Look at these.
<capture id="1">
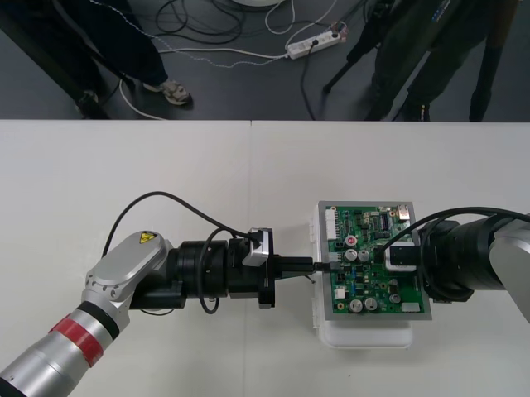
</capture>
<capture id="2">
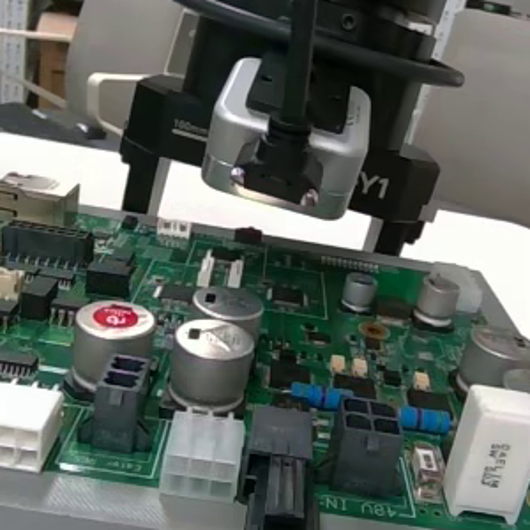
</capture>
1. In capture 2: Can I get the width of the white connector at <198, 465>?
0.6 inches
